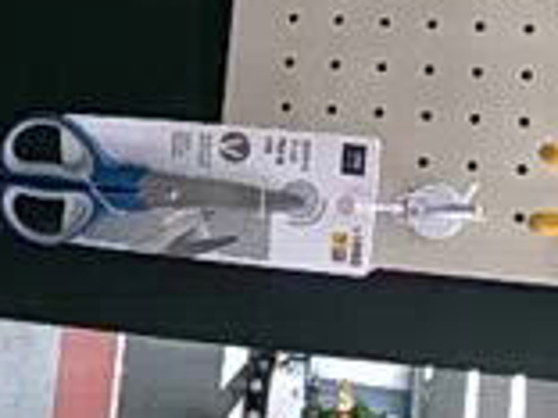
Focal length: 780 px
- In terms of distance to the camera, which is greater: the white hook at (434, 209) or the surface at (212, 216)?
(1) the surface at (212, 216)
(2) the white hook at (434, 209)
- 2
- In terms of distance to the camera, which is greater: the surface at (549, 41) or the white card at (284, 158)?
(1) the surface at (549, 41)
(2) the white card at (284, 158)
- 1
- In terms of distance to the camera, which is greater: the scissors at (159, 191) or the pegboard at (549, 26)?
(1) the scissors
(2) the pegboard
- 2
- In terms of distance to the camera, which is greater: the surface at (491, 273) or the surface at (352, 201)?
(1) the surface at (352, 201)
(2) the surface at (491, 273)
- 2
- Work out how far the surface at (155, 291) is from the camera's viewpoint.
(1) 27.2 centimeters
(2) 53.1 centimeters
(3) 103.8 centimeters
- 2
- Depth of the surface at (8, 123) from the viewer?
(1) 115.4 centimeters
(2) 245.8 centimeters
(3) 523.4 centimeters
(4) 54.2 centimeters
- 4
